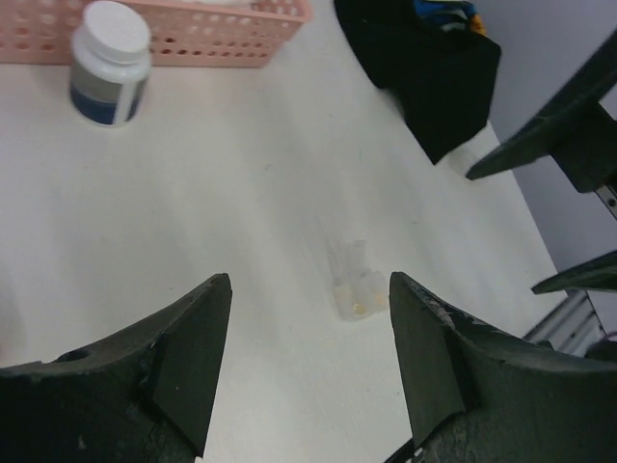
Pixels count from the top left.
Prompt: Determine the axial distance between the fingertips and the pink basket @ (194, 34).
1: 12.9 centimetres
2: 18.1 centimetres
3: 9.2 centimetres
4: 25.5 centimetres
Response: 4

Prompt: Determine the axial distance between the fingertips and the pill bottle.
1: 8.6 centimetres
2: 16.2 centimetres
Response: 2

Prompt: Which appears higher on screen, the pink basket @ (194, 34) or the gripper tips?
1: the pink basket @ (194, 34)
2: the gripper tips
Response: 1

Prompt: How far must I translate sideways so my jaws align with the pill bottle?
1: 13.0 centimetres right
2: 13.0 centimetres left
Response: 2

